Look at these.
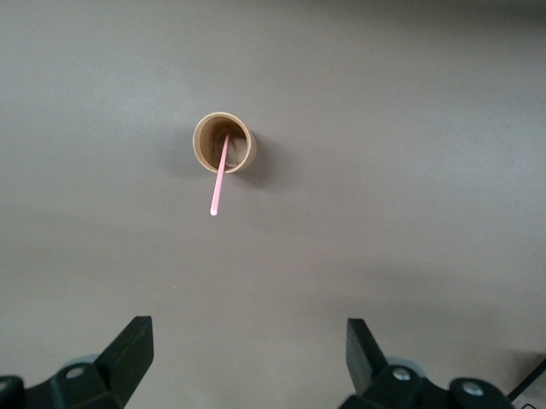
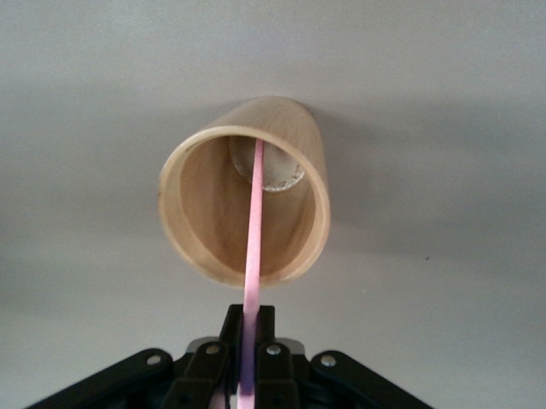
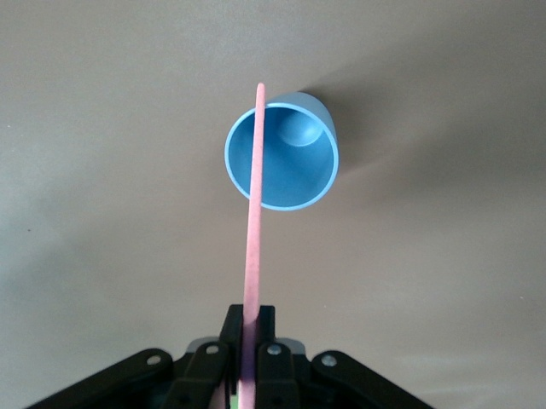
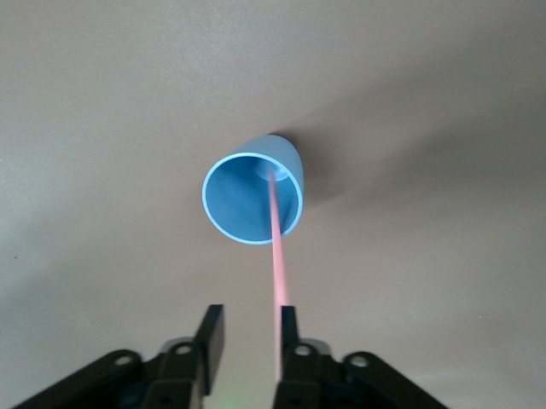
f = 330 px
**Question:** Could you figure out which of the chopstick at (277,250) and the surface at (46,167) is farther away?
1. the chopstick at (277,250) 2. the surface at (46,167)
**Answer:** 2

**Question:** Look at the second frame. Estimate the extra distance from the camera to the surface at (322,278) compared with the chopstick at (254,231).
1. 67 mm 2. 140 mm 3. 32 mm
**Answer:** 2

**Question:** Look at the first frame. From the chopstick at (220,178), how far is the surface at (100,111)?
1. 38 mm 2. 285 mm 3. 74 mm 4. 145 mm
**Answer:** 2

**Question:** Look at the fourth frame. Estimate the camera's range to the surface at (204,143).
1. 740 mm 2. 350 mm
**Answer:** 2

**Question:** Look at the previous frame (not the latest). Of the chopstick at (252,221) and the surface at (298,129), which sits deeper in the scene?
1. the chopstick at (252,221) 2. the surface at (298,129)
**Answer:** 2

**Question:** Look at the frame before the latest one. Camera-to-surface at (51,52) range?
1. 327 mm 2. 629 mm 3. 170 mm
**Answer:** 1

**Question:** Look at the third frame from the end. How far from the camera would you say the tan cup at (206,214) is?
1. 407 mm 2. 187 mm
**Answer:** 2

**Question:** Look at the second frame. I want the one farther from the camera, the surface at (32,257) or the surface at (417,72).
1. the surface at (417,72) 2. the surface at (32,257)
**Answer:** 2

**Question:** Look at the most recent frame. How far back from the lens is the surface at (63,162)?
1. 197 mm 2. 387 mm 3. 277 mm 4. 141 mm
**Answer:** 2

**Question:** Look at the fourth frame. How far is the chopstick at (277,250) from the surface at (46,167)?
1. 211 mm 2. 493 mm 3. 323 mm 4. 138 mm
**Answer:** 3

